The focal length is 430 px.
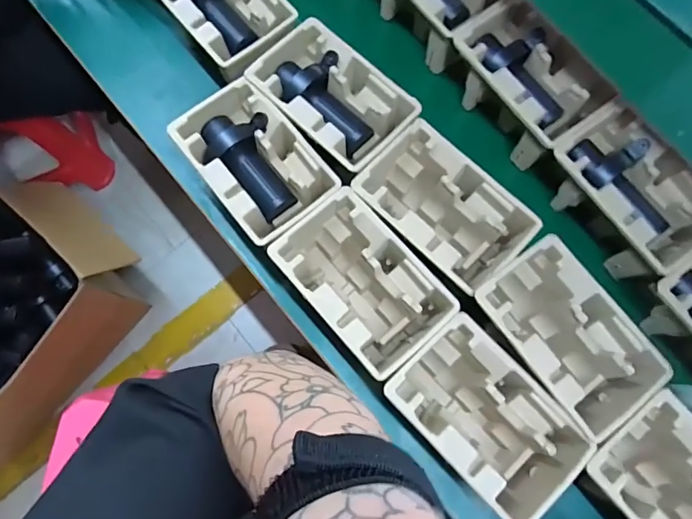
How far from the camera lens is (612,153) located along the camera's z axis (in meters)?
0.640

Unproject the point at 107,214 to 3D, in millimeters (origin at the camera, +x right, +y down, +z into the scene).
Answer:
(-879, -165, 1570)

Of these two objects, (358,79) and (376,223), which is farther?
(358,79)

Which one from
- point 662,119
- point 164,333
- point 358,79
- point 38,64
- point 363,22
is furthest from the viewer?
point 164,333

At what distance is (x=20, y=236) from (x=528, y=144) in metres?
1.142

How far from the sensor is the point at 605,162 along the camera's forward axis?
0.636 metres

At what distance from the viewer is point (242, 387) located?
216 mm

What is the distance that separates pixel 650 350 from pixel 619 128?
0.330 metres

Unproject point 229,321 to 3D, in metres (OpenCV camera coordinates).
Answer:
(-0.376, 0.202, 1.376)

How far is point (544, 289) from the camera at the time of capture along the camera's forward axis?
23.68 inches

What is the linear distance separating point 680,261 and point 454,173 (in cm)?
31.6

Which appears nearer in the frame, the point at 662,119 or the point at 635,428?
the point at 635,428

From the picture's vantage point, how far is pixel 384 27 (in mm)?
822

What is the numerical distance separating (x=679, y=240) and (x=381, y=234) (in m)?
0.430

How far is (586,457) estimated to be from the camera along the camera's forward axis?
506mm

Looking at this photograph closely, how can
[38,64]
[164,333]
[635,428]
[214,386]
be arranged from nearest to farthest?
1. [214,386]
2. [635,428]
3. [38,64]
4. [164,333]

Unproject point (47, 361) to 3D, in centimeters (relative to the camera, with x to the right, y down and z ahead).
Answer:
(-71.1, 24.3, 99.8)

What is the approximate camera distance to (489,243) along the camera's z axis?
2.013ft

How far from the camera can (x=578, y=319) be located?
21.99 inches

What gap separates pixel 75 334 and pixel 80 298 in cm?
9.5

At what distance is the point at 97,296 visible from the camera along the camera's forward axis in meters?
1.048

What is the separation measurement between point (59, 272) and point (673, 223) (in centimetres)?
126.3
